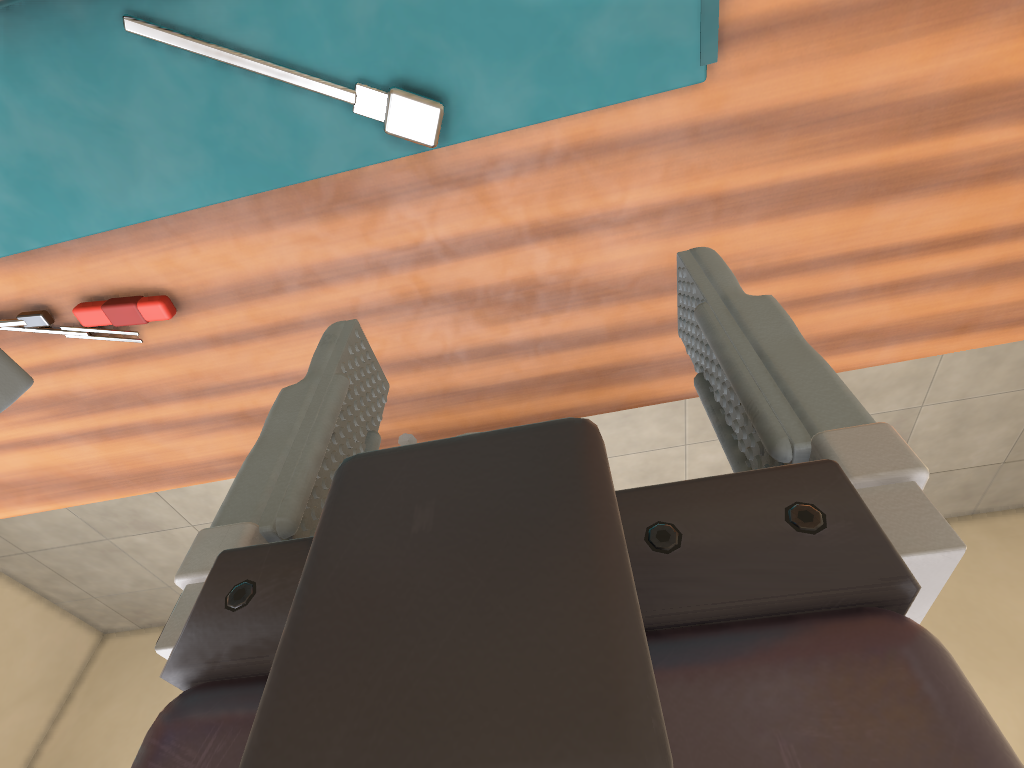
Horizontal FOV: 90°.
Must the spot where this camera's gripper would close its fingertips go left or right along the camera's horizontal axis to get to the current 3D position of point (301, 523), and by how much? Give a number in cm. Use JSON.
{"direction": "left", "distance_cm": 4.7}

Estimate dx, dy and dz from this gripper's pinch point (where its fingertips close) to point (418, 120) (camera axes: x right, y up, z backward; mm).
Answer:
(-60, 145, -158)

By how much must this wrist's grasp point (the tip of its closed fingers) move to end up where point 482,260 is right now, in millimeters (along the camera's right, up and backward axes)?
(-25, 77, -237)

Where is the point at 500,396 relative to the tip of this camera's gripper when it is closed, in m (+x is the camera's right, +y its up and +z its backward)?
(-0.013, -0.030, -0.327)

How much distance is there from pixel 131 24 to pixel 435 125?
174 mm

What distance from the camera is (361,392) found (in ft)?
0.486

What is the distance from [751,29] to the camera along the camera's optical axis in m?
0.302

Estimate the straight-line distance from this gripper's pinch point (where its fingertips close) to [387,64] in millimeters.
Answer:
240

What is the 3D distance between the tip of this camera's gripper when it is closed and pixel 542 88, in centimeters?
22.8

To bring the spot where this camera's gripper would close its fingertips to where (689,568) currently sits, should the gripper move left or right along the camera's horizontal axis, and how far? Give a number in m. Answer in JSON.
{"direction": "right", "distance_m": 0.019}

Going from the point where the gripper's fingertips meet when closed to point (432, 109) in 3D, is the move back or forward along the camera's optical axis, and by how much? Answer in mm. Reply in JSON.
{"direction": "forward", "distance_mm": 154}

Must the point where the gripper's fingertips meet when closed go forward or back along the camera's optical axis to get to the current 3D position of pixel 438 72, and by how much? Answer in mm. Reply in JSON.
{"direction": "forward", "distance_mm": 151}

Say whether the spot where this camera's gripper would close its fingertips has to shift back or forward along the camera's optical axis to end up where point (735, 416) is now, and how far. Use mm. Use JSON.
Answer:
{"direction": "back", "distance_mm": 45}

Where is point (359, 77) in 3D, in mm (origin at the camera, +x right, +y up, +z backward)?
(-93, 186, -308)

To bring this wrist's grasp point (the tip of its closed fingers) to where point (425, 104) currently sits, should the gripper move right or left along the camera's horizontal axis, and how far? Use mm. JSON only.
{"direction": "left", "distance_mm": 55}

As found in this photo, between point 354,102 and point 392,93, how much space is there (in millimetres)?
26

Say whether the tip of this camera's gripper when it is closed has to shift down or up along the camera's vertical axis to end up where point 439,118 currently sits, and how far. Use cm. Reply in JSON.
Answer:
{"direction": "up", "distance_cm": 14.6}

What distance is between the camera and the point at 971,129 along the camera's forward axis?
1.118ft

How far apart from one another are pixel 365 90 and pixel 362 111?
0.040 ft

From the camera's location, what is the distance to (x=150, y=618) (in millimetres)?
2272
